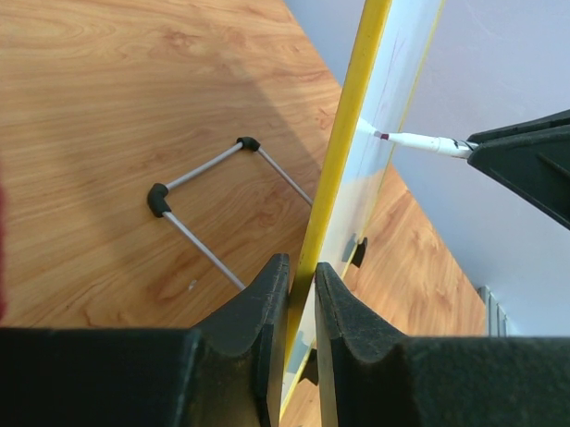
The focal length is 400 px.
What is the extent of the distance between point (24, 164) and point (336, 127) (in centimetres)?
19.4

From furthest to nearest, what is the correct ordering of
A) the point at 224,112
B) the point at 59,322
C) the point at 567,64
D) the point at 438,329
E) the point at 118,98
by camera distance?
1. the point at 567,64
2. the point at 438,329
3. the point at 224,112
4. the point at 118,98
5. the point at 59,322

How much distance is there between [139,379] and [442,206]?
79.4cm

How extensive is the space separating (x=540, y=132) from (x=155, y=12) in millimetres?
349

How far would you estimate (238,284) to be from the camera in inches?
11.46

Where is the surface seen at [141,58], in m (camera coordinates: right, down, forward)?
(-0.120, -0.129, 0.338)

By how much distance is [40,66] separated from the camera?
261 mm

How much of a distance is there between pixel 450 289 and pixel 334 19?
1.715ft

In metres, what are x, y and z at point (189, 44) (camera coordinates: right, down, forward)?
(-0.095, -0.168, 0.403)

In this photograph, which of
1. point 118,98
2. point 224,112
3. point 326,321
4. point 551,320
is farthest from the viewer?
point 551,320

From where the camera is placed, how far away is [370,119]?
5.28 inches

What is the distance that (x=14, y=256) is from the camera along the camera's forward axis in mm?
197

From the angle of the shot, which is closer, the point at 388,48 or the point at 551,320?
the point at 388,48

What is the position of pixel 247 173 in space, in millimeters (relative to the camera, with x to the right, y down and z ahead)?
(-34, -37, 370)

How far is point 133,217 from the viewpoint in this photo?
257mm

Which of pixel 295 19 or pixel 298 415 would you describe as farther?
pixel 295 19

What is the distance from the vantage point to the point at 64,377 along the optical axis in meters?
0.03

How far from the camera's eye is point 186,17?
0.43 m

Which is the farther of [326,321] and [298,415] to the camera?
[298,415]

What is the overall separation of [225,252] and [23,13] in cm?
20.9

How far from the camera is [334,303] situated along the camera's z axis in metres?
0.10

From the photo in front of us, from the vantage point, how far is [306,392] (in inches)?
11.46

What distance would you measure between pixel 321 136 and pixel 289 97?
66 millimetres
